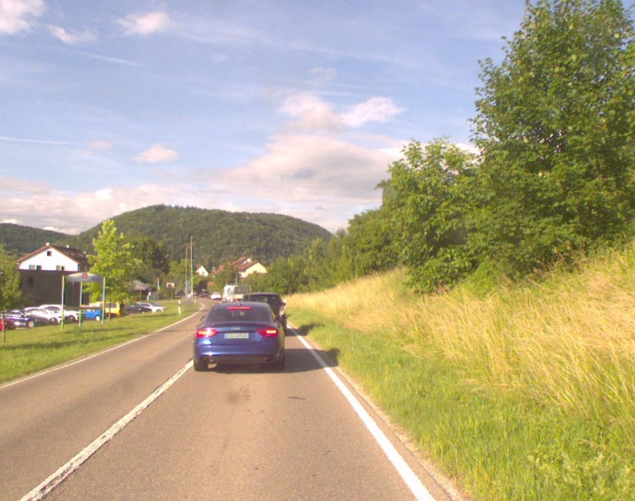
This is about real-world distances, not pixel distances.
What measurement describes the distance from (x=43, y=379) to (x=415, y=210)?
47.9 feet

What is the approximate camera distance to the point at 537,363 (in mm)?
8480

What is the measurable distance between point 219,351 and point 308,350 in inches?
218

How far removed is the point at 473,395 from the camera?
24.7ft

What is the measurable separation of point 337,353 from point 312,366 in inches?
77.2

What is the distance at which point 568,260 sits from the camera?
15.4 metres

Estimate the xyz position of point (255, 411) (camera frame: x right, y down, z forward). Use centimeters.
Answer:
(-81, 207, 735)

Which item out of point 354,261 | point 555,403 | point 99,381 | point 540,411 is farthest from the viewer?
point 354,261

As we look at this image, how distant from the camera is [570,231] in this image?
48.6 feet

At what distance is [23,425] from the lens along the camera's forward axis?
6.44 meters

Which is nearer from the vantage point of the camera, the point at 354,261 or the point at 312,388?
the point at 312,388

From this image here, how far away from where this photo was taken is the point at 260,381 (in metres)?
9.90

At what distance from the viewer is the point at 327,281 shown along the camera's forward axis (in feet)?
161

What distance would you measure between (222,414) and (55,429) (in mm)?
1980

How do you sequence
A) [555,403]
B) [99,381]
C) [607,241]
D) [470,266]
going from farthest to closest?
[470,266] → [607,241] → [99,381] → [555,403]

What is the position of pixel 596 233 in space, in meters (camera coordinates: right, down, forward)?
(6.94, -0.37, 14.96)

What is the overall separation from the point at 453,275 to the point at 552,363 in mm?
16290

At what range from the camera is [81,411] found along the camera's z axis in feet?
24.2

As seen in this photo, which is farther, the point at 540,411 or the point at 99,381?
the point at 99,381

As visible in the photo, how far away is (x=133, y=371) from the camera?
11.2 m

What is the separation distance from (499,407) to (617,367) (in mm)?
1503

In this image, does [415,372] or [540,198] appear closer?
[415,372]

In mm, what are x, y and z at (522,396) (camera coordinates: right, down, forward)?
(2632, 1874, 7554)
